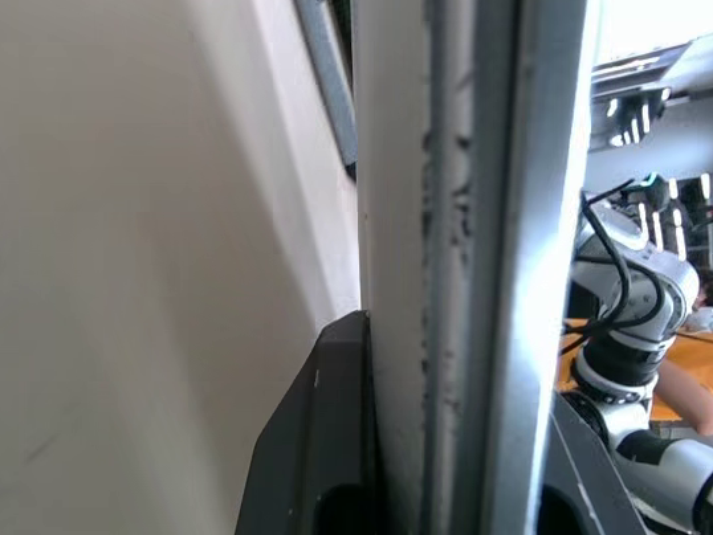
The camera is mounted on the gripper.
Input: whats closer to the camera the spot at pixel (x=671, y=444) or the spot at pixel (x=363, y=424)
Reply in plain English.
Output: Between the spot at pixel (x=363, y=424) and the spot at pixel (x=671, y=444), the nearer to the camera turns out to be the spot at pixel (x=363, y=424).
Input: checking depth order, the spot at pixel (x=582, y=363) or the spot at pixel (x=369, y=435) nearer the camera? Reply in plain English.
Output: In the depth comparison of the spot at pixel (x=582, y=363) and the spot at pixel (x=369, y=435), the closer one is the spot at pixel (x=369, y=435).
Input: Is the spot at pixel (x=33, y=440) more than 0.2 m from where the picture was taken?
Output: Nope
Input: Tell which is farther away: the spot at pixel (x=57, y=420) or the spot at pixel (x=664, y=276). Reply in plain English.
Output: Checking the spot at pixel (x=57, y=420) against the spot at pixel (x=664, y=276), the farther from the camera turns out to be the spot at pixel (x=664, y=276).
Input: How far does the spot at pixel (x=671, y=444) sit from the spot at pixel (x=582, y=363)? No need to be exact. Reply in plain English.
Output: The real-world distance between the spot at pixel (x=582, y=363) and the spot at pixel (x=671, y=444) is approximately 0.10 m.
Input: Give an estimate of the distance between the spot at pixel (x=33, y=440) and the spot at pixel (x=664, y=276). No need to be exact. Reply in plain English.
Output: As the crow flies, the spot at pixel (x=33, y=440) to the spot at pixel (x=664, y=276) is 0.44 m.
